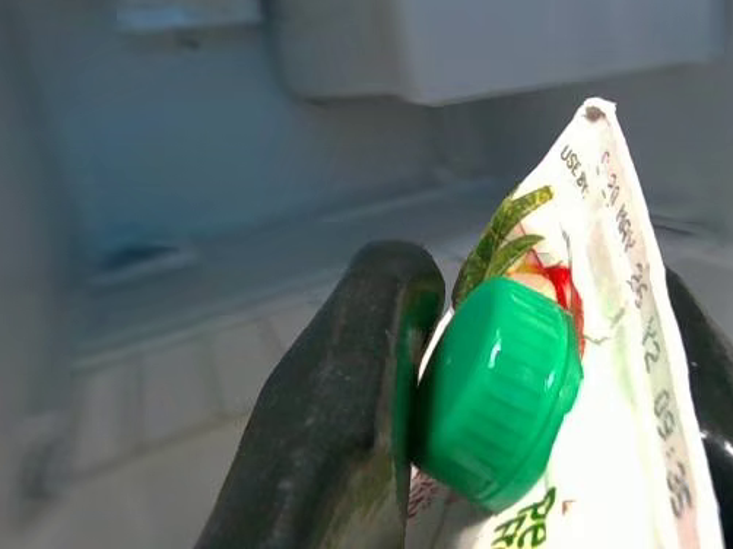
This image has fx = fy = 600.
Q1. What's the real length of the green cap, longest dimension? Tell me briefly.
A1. The true length of the green cap, not its pixel size, is 1.0 in.

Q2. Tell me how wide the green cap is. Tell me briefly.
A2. Measured across, the green cap comes to 0.7 in.

